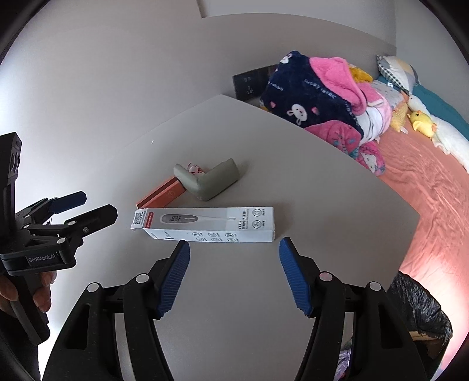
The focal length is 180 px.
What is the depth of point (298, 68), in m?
0.340
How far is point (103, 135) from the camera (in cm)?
30.4
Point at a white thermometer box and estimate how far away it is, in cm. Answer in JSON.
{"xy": [205, 224], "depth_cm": 17.1}
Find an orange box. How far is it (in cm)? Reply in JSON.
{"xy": [161, 195], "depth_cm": 21.5}
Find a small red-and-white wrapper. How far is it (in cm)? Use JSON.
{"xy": [194, 169], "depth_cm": 21.5}
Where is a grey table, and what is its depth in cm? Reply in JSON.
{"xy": [249, 293], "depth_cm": 15.2}
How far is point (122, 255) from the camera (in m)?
0.195
